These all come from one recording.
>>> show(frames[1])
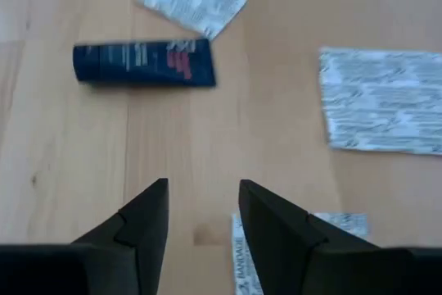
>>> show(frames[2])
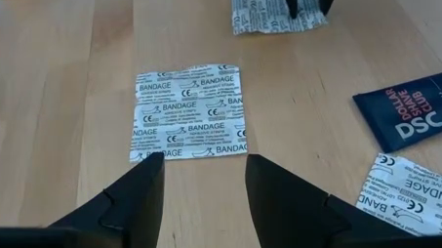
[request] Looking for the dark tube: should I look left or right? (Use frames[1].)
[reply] Left.
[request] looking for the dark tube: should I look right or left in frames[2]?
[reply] Right.
